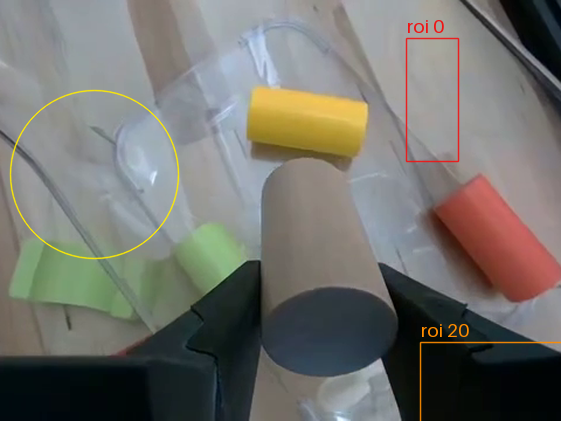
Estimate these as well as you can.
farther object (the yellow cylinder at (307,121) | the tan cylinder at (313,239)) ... the yellow cylinder
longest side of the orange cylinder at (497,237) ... 62mm
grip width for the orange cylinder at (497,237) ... 31mm
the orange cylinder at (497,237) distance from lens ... 180mm
